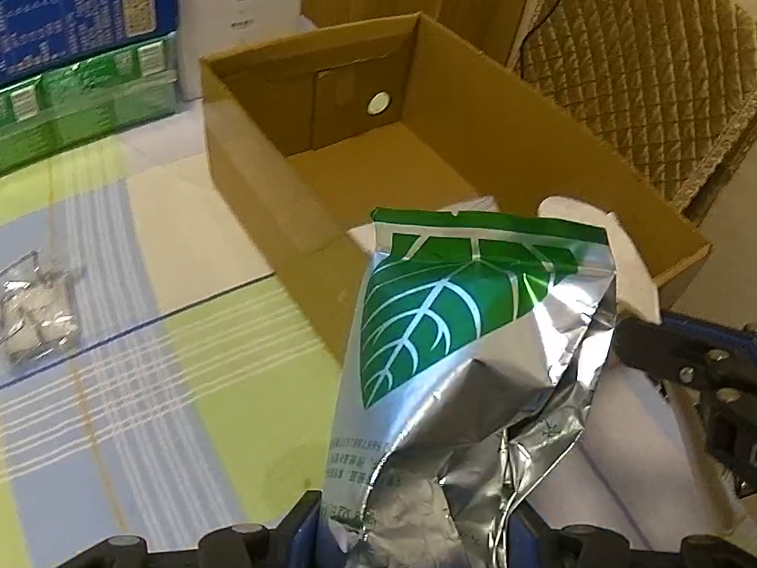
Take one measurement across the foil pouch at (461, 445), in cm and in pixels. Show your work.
True size ≈ 5.3 cm
Endpoints: (333, 422), (555, 463)
Size in pixels = √((555 - 333)² + (463 - 422)²) = 226 px
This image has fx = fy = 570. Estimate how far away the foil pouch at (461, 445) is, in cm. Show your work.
Depth = focal length · true size / size in pixels = 570 · 5.3 / 226 = 13.4 cm
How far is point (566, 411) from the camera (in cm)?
13.2
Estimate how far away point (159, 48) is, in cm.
43.3
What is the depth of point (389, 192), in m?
0.491
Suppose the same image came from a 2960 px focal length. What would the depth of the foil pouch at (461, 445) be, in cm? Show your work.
Depth = focal length · true size / size in pixels = 2960 · 5.3 / 226 = 69.4 cm
